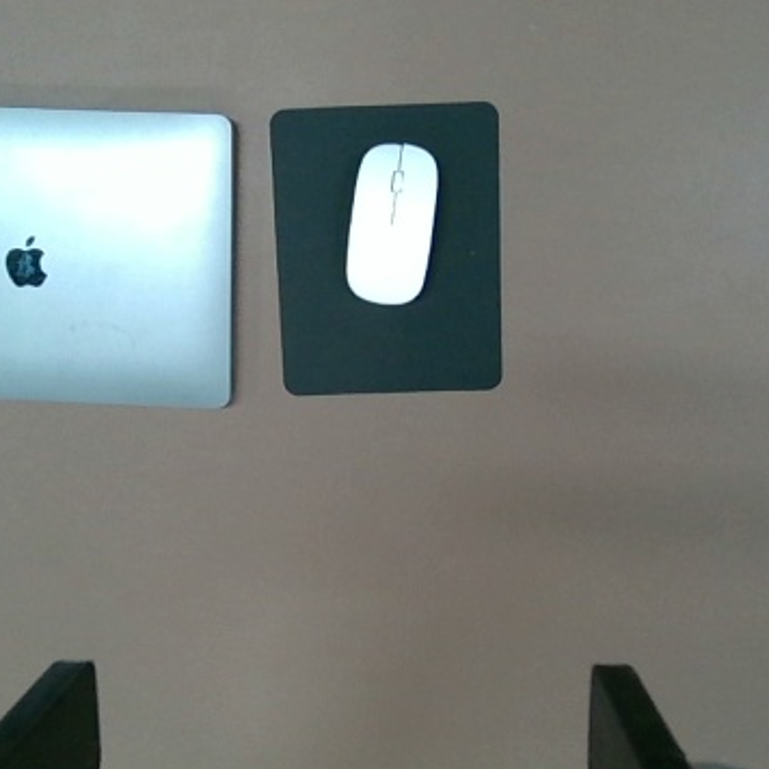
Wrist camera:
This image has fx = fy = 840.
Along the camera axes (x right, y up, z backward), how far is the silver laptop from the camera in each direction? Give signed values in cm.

[-27.2, 10.1, -60.9]

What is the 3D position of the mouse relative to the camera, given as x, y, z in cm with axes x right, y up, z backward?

[0.1, 14.7, -58.8]

